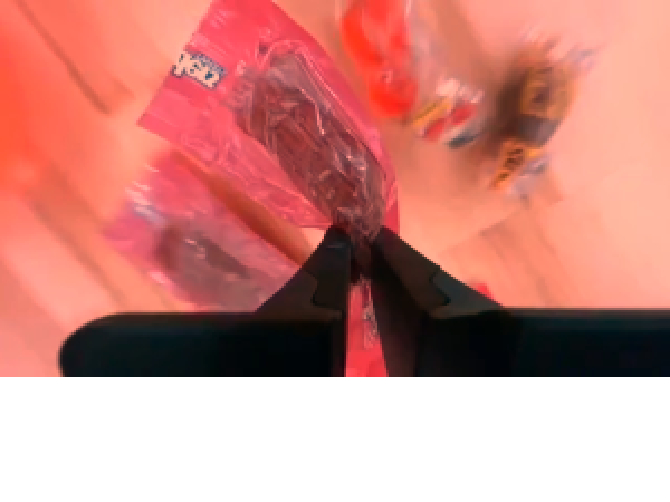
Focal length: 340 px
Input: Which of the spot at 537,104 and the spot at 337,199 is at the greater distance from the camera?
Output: The spot at 537,104 sits farther back.
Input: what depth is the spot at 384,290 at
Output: About 8.3 cm.
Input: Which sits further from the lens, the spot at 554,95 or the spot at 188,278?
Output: The spot at 188,278.
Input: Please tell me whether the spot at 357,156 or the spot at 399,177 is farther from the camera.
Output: The spot at 399,177 sits farther back.
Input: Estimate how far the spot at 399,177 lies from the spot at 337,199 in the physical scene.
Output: Roughly 4.5 cm.
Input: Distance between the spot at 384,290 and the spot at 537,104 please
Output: Looks like 10.4 cm.
